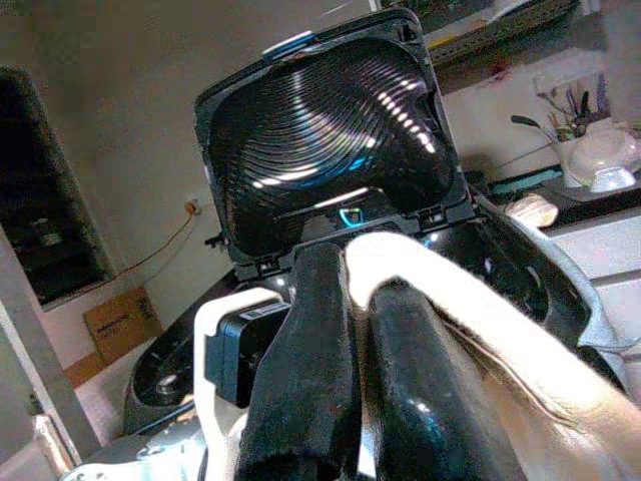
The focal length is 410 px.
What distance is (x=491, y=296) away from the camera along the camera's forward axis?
0.256 feet

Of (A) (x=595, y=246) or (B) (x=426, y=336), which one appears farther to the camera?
(A) (x=595, y=246)

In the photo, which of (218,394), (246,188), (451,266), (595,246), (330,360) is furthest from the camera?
(246,188)

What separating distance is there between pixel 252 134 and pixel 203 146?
0.13m

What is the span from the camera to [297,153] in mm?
814

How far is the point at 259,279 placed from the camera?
36.36 inches

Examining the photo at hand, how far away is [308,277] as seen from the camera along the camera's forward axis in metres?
0.08

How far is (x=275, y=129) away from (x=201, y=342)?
696 mm

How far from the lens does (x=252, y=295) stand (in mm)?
203

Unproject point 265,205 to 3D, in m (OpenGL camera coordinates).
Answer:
(-0.117, 0.064, -0.862)

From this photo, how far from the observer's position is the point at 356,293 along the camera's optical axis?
82 millimetres

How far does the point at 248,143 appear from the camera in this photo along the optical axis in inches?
33.48

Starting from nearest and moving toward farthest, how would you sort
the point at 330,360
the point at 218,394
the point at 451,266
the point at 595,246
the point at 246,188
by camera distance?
the point at 330,360 → the point at 451,266 → the point at 218,394 → the point at 595,246 → the point at 246,188

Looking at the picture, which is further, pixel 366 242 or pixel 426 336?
pixel 366 242

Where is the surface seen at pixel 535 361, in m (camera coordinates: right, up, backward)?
(0.042, -0.024, -0.078)

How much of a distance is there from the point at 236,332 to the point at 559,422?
0.401 ft

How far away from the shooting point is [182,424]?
0.23m

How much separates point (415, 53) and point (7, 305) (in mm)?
756

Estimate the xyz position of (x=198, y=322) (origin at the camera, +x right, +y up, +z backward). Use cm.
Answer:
(-5.5, -3.9, -18.2)

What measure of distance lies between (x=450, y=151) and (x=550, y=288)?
1.184 feet

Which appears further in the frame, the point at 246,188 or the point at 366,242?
the point at 246,188

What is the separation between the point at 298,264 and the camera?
0.09 m

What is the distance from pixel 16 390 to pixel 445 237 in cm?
68.8
